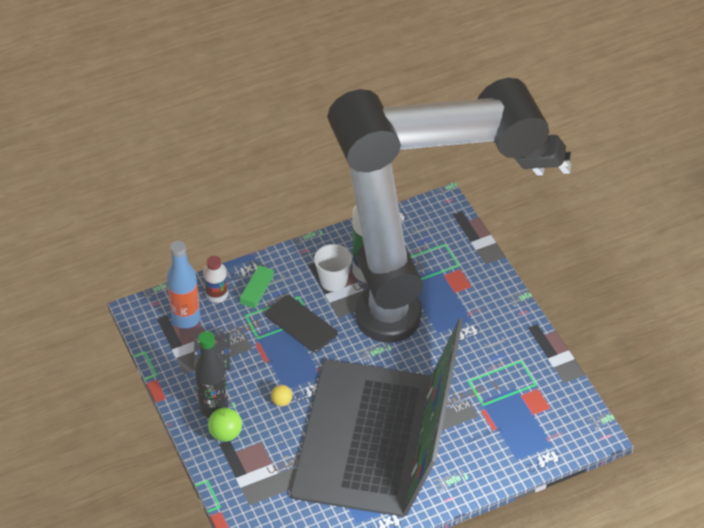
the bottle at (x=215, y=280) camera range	3.77 m.
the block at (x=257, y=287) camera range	3.83 m.
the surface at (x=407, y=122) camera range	3.33 m.
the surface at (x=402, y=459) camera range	3.56 m.
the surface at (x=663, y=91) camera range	5.41 m.
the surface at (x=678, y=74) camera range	5.46 m.
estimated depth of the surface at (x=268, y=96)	5.40 m.
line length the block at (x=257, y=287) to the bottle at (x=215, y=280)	0.11 m.
